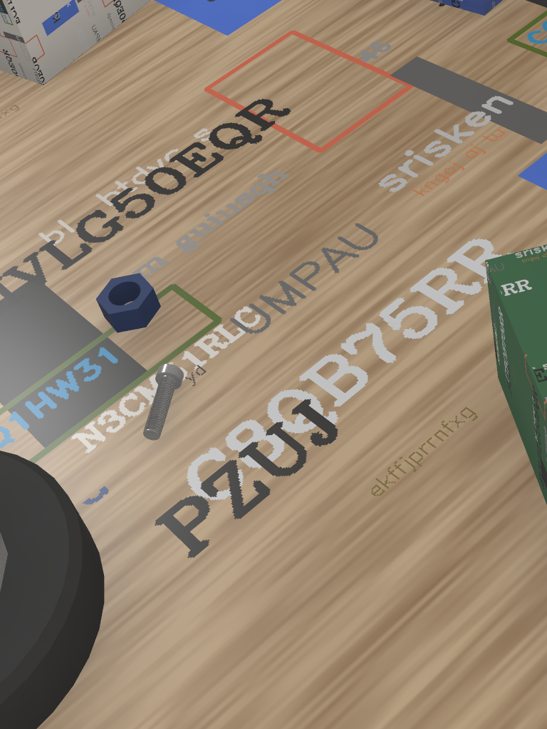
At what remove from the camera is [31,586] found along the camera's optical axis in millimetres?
434

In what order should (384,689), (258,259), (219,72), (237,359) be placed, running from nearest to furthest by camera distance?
(384,689) < (237,359) < (258,259) < (219,72)

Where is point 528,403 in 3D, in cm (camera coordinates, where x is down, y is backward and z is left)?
(1.4, -42.9, -9.5)

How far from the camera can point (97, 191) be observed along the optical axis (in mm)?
652

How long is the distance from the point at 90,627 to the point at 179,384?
0.13 metres

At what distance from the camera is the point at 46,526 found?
0.45m

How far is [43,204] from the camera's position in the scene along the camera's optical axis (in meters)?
0.66

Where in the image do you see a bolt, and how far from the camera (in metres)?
[162,399], 0.520 metres

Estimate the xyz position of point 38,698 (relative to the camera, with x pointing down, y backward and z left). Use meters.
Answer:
(0.123, -0.422, 0.086)

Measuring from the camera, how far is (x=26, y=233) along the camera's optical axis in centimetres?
64.0

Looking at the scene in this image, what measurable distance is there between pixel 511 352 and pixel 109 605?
189 mm

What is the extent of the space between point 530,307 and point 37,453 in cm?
23.6

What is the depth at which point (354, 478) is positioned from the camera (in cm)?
47.9

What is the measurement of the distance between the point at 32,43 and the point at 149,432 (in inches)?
12.95

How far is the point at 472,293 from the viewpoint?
21.09 inches

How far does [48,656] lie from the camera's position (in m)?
0.42

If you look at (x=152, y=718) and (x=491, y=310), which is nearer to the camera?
(x=152, y=718)
